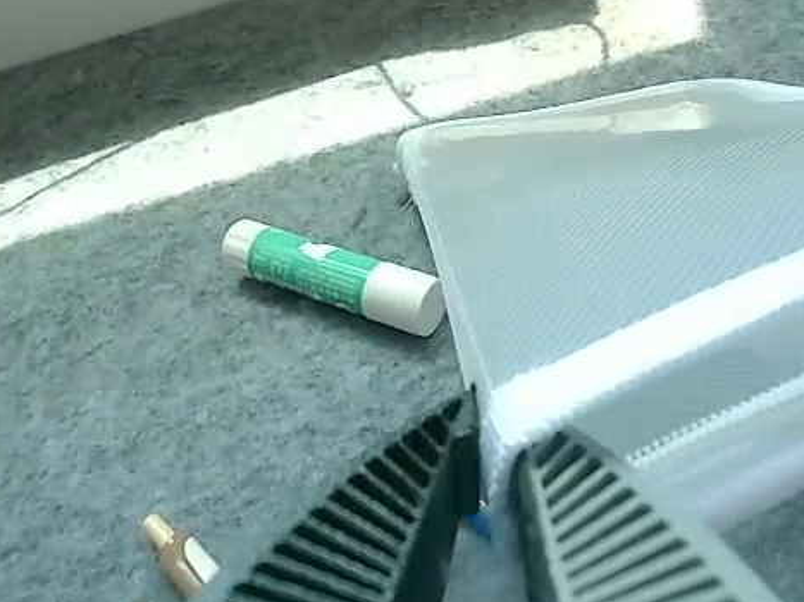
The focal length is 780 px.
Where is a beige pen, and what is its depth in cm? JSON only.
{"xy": [185, 561], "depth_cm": 20.7}
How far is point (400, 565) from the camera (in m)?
0.087
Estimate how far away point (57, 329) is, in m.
0.277
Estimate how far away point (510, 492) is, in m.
0.113
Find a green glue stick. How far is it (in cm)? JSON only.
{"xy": [395, 294], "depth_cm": 24.6}
